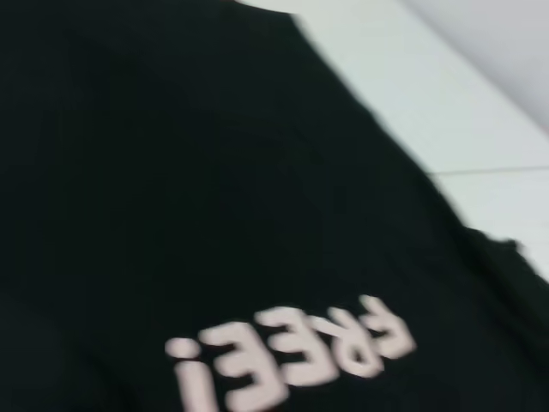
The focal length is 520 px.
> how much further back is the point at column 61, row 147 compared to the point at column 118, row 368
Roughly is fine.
Around 9 cm.
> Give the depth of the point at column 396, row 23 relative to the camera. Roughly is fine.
Around 88 cm.
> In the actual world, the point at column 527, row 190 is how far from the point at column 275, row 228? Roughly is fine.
Around 40 cm.
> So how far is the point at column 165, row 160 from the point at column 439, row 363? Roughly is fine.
Around 24 cm.
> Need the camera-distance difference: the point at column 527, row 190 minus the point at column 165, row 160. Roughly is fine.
Around 25 cm.
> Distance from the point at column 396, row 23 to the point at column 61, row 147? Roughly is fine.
Around 69 cm.
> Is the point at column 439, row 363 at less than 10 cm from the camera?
No.
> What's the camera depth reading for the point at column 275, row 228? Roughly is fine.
Around 39 cm.
